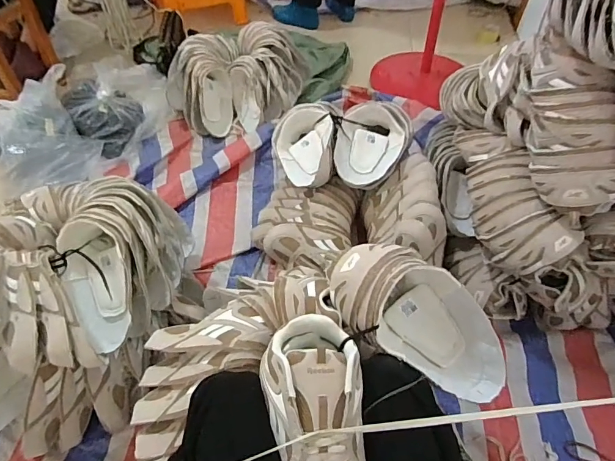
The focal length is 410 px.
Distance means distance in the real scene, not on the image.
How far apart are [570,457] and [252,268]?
789 mm

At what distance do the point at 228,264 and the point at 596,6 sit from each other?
84.9 centimetres

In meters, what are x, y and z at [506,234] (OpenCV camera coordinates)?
(0.378, 0.012, 0.782)

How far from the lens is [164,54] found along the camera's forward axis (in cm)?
154.6

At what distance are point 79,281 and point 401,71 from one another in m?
1.504

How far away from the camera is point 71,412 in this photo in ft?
2.361

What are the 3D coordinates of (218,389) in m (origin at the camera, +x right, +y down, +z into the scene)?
(-0.119, 0.214, 0.528)

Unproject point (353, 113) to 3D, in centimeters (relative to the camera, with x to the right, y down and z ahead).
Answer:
(11.8, -29.2, 109.3)

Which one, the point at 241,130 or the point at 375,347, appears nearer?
the point at 375,347

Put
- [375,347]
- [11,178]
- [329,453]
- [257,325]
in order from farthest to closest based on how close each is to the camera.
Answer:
[11,178] > [257,325] > [375,347] > [329,453]

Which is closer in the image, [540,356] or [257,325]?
[257,325]

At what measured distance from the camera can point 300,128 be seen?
112.9cm

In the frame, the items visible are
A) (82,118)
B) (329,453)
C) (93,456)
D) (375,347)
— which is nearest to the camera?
(329,453)

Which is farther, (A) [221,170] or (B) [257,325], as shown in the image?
(A) [221,170]

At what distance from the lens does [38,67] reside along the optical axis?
148.0 cm

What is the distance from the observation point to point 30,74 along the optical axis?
1449 millimetres

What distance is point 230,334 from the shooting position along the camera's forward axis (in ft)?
2.069

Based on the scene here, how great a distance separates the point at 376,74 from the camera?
181.4cm

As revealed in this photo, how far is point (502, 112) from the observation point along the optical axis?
0.922 meters

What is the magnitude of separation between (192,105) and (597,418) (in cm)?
134.5

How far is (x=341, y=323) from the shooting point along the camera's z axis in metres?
0.596

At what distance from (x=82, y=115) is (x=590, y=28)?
4.192 ft

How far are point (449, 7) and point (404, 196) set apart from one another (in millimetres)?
1493
